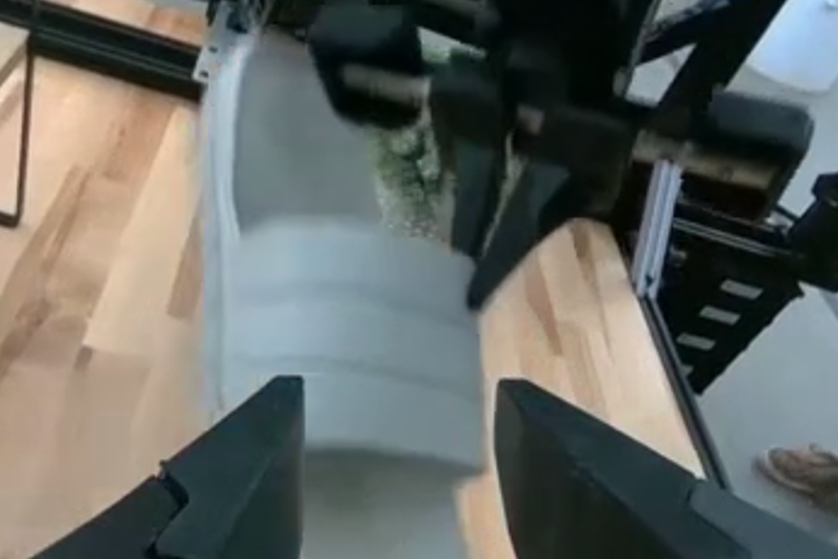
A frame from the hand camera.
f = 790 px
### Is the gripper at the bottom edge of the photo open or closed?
It is open, with a wide gap between its two fingers.

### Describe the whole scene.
A wrist camera looks down past two dark gripper fingers at a blurry grey object with raised bands, above a wooden work surface. Another black gripper or robot arm reaches in near the top of the picture. On the right, past the table's edge, there is a grey floor with a brown shoe and a black item with pale labels.

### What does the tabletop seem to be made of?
Light brown wood

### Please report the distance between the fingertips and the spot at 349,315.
around 6 in

